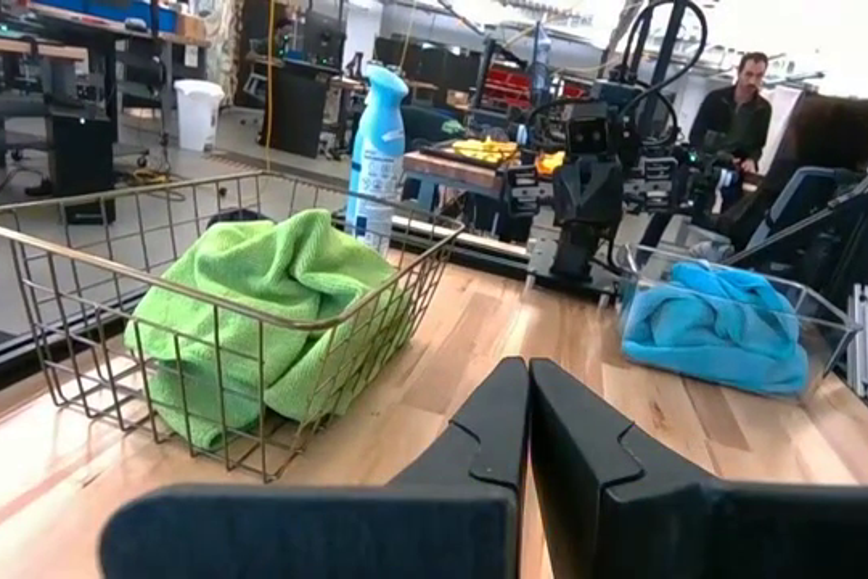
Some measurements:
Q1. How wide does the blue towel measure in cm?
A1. 18.5 cm

